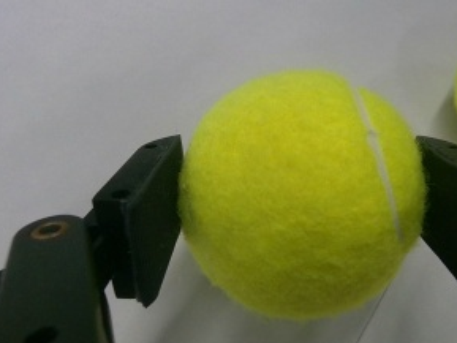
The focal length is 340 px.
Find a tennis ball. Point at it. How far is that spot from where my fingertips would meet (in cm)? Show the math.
Where the fingertips would meet: pixel (289, 174), depth ≈ 10.8 cm
Tennis ball: pixel (301, 177), depth ≈ 6.1 cm
Ahead = object depth - fingertip depth = 6.1 - 10.8 = -4.7 cm
Right of the fingertips ≈ 0.0 cm
Down from the fingertips ≈ 0.3 cm
Distance = sqrt(ahead^2 + right^2 + down^2) = sqrt((-4.7)^2 + 0.0^2 + 0.3^2) = 4.7 cm
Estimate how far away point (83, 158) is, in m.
0.132
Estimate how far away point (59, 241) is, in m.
0.068
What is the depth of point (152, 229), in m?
0.081
